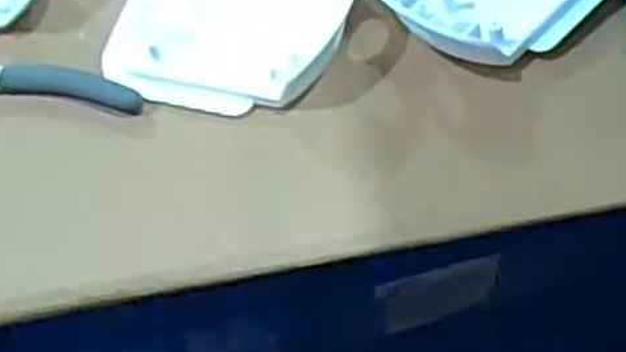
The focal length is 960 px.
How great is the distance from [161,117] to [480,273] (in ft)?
0.86

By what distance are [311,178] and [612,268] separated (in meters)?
0.41

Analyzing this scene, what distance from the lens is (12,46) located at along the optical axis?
41.8cm

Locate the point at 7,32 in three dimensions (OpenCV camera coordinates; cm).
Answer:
(-12.9, -6.2, 42.4)

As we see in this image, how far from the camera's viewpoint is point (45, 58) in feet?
1.35

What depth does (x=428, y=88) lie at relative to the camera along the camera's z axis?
38.7cm

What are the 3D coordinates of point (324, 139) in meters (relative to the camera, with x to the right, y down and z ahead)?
(0.005, -0.015, 0.384)

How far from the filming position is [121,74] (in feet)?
1.32

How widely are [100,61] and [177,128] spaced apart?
0.05 metres

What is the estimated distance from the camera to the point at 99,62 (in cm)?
40.9

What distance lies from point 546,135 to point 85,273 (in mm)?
186

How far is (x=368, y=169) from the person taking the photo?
0.37 m

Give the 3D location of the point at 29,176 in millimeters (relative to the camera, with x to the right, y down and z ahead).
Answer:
(-109, -1, 391)

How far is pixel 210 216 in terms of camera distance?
38.3 centimetres

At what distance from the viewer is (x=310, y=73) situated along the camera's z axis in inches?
14.87

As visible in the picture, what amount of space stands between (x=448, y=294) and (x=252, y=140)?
0.832ft

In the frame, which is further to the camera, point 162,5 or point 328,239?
point 162,5

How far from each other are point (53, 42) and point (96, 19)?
2.0 centimetres

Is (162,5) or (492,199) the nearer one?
(492,199)

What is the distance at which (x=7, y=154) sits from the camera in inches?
15.50
